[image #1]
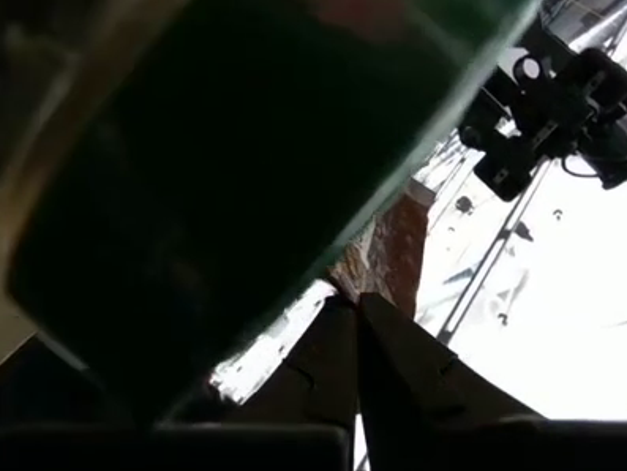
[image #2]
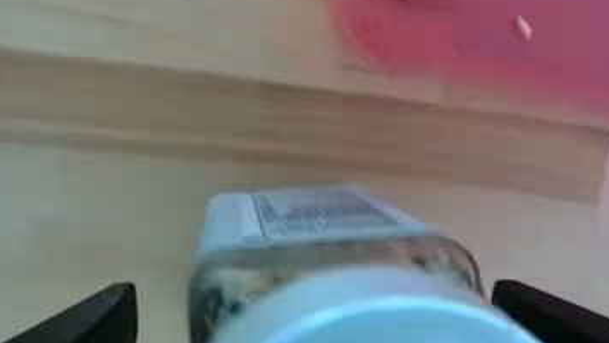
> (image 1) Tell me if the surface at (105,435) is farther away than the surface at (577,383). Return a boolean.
false
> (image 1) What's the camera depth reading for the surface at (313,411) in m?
0.06 m.
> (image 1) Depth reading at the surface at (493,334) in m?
2.95 m, roughly.
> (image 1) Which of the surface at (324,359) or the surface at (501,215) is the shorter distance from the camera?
It's the surface at (324,359).
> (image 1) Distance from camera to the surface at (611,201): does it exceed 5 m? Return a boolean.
false
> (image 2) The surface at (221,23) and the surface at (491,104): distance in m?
Just about 0.08 m.
